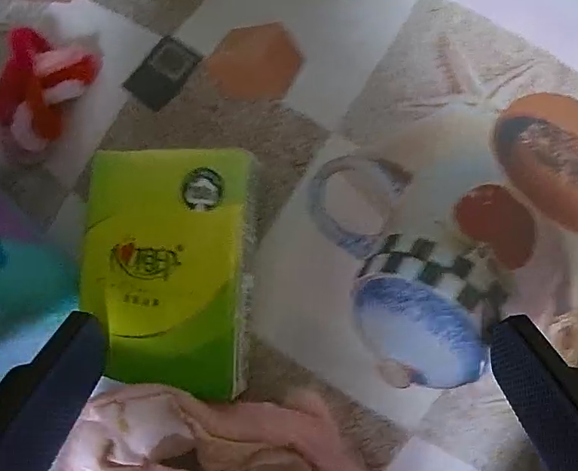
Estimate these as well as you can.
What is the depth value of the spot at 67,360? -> 8.7cm
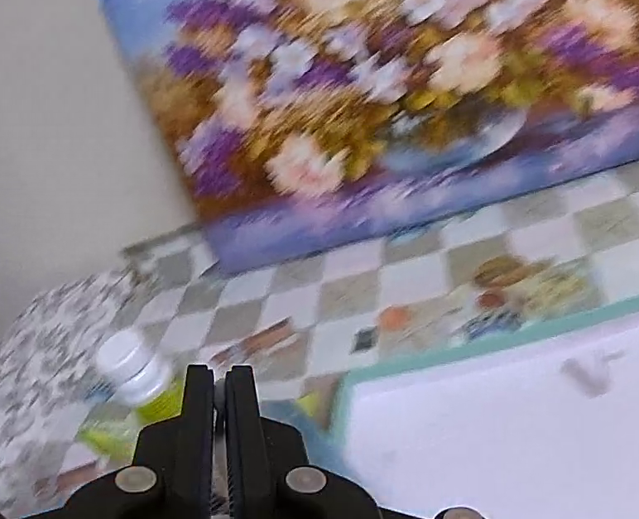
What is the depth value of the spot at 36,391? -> 58.8cm
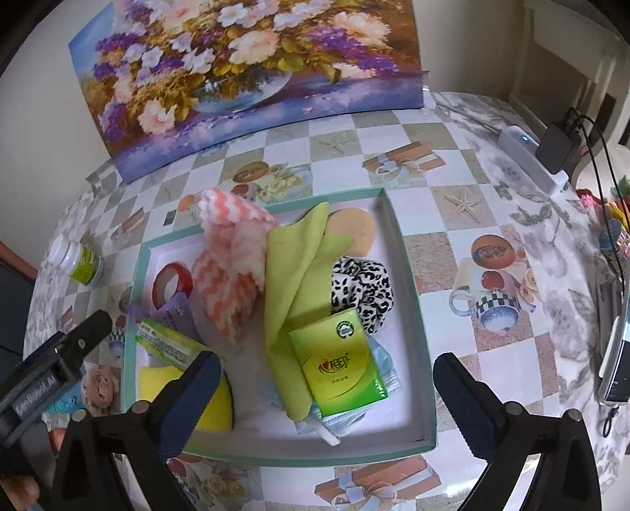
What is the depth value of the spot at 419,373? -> 16.8cm
